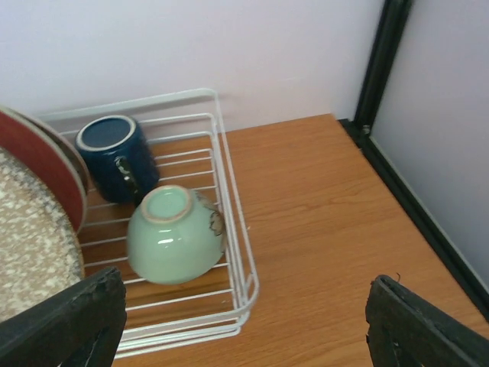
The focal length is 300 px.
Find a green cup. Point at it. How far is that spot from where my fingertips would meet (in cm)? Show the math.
Where the fingertips would meet: pixel (248, 284), depth ≈ 9.6 cm
Green cup: pixel (174, 233), depth ≈ 29.6 cm
Ahead = object depth - fingertip depth = 29.6 - 9.6 = 20.0 cm
Right of the fingertips ≈ -7.0 cm
Down from the fingertips ≈ 1.8 cm
Total distance = sqrt(ahead^2 + right^2 + down^2) = sqrt(20.0^2 + (-7.0)^2 + 1.8^2) = 21.3 cm
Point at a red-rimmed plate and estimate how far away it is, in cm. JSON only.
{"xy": [46, 172], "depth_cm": 27.7}
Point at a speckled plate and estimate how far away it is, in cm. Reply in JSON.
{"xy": [27, 245], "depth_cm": 23.4}
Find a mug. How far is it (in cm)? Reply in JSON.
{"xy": [114, 157], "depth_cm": 34.8}
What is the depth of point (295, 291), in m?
0.328
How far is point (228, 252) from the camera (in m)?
0.358
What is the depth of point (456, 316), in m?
0.300
